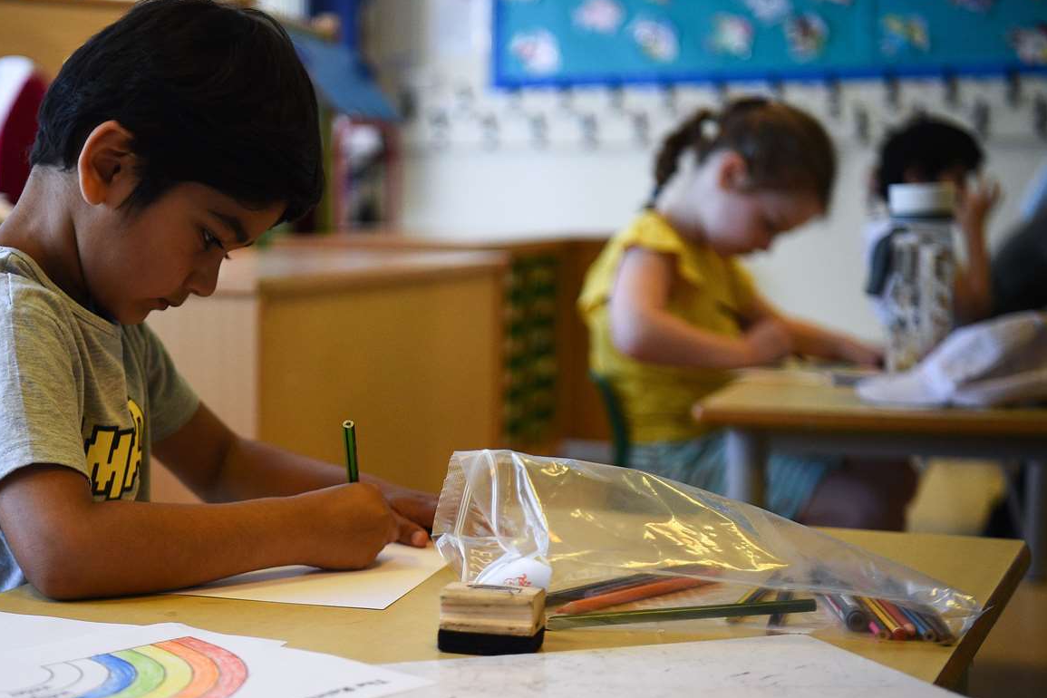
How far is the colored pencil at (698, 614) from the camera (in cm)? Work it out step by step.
Edge pixels: (549, 622), (816, 605)
Physical size across the view ≈ 15.5 cm
Apparent size = sqrt((816 - 549)^2 + (622 - 605)^2) = 268 px
Focal length ≈ 1380 px
Distance from the camera = focal length * physical size / apparent size = 1380 * 15.5 / 268 = 79.8 cm
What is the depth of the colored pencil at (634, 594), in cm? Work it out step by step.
Edge pixels: (555, 612), (699, 578)
Physical size across the view ≈ 8.9 cm
Apparent size = sqrt((699 - 555)^2 + (612 - 578)^2) = 148 px
Distance from the camera = focal length * physical size / apparent size = 1380 * 8.9 / 148 = 83.0 cm
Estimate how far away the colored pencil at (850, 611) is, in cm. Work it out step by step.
Edge pixels: (830, 594), (868, 632)
Physical size across the view ≈ 3.1 cm
Apparent size = sqrt((868 - 830)^2 + (632 - 594)^2) = 54 px
Distance from the camera = focal length * physical size / apparent size = 1380 * 3.1 / 54 = 79.2 cm
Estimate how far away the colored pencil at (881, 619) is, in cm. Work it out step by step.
Edge pixels: (861, 597), (902, 640)
Physical size across the view ≈ 3.4 cm
Apparent size = sqrt((902 - 861)^2 + (640 - 597)^2) = 59 px
Distance from the camera = focal length * physical size / apparent size = 1380 * 3.4 / 59 = 79.5 cm
